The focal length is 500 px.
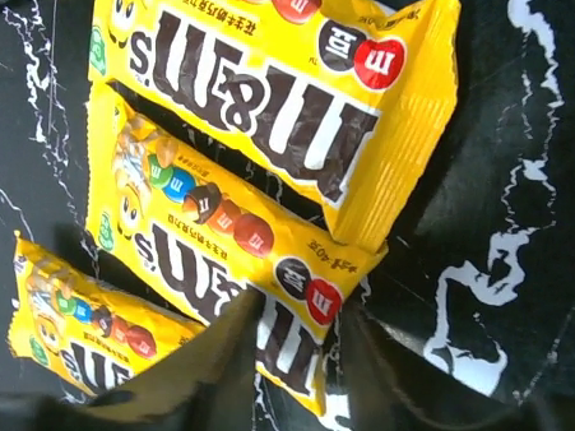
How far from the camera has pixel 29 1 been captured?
8.28 inches

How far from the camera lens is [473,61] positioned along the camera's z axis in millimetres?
125

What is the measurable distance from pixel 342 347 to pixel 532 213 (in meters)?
0.06

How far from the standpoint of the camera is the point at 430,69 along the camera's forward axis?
0.369 feet

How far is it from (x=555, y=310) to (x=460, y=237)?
3.0 cm

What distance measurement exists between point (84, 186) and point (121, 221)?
0.04 metres

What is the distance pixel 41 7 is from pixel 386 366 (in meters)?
0.20

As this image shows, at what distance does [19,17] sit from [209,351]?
0.621 ft

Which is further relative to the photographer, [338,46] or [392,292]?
[392,292]

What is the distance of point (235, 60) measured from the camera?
133 millimetres

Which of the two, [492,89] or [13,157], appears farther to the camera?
[13,157]

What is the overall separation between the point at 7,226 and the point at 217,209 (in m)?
0.16

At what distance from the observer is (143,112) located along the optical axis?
178mm

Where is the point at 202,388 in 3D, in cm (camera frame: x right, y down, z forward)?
(-1.3, 2.7, 7.6)

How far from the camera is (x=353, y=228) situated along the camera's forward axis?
0.429ft

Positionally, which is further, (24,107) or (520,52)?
(24,107)

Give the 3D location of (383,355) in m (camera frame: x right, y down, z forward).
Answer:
(0.018, 0.027, 0.093)

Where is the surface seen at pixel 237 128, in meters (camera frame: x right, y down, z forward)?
(-0.013, -0.024, 0.138)

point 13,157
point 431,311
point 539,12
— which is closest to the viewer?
point 539,12

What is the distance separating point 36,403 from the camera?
33mm

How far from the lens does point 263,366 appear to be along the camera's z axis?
15.3 cm

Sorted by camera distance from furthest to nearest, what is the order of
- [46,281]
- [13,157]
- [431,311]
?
[13,157] → [46,281] → [431,311]

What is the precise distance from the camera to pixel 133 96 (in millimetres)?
179
